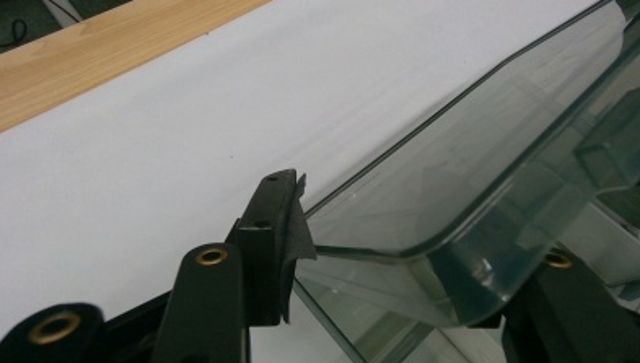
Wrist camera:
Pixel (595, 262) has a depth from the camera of 20.4 cm.
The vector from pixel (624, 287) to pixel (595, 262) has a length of 1.8 cm.
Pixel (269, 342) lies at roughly 18.6 cm from the camera.
